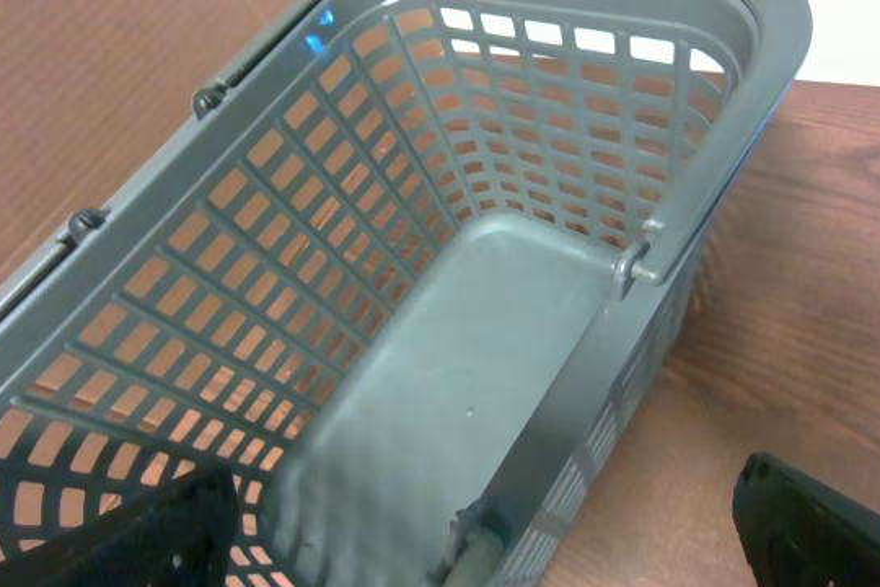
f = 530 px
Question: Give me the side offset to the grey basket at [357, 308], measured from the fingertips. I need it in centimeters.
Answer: 11.1cm to the left

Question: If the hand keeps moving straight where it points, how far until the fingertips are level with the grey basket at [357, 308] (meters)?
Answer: around 0.342m

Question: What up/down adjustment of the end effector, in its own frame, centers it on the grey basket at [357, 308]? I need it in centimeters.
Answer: 14.4cm down

